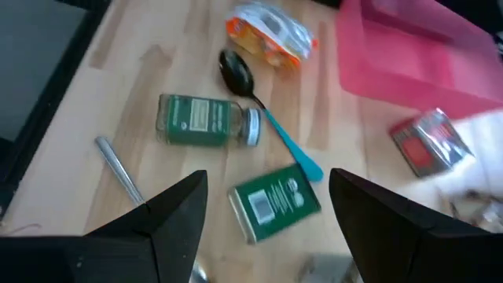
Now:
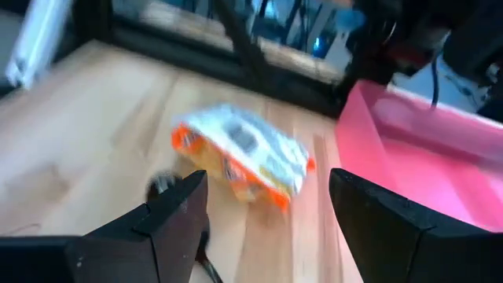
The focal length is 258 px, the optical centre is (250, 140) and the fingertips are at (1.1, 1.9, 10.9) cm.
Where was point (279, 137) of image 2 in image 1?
[293, 24]
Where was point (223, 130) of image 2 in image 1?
[260, 20]
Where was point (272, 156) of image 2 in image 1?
[290, 36]
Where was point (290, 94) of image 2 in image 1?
out of view
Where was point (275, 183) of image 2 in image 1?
[292, 53]
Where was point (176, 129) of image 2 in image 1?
[230, 19]
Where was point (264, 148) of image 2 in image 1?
[285, 31]
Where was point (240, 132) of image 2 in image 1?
[270, 21]
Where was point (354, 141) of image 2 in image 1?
[348, 25]
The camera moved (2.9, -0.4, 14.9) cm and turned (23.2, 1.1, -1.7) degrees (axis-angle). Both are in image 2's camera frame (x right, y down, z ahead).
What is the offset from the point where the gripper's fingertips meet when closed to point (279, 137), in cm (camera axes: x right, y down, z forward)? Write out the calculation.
Same point in image 1: (293, 24)
Lens distortion: small
Without the rotation = (293, 24) rotated by (-23.2, -1.1, 1.7) degrees = (286, 137)
Shift in x = 286 − 279 = 7 px, too small to triangulate
Depth ≈ 23.1 cm
Right of the camera = (x − centre x) × depth / focal length = (279 − 250) × 23.1 / 258 = 2.6 cm
Down from the camera = (y − centre y) × depth / focal length = (137 − 140) × 23.1 / 258 = -0.3 cm
From the fingertips = (right, down, depth) − fingertips = (2.6, -0.3, 23.1) − (1.1, 1.9, 10.9) = (1.5, -2.2, 12.2) cm
Between the fingers? no
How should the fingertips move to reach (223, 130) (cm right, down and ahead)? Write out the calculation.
Same point in image 1: (260, 20)
Lens distortion: small
Without the rotation = (260, 20) rotated by (-23.2, -1.1, 1.7) degrees = (256, 132)
Shift in x = 256 − 223 = 33 px
Pixels from centre = 256 − 250 = 6 px
Depth = (focal length × move right − pixels from centre × move ahead) / shift = (258 × 2.9 − 6 × 14.9) / 33 = (748.2 − 89.4) / 33 = 658.8 / 33 = 20.0 cm
Right of the camera = (x − centre x) × depth / focal length = (223 − 250) × 20.0 / 258 = -2.1 cm
Down from the camera = (y − centre y) × depth / focal length = (130 − 140) × 20.0 / 258 = -0.8 cm
From the fingertips = (right, down, depth) − fingertips = (-2.1, -0.8, 20.0) − (1.1, 1.9, 10.9) = (-3.2, -2.7, 9.1) cm
Between the fingers? no
